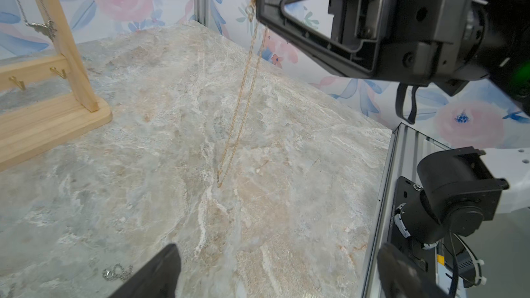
1. Quick check: fingertips to the pine jewelry display stand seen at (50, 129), along the approach axis, how far (centimetres)? Round it.
~22 cm.
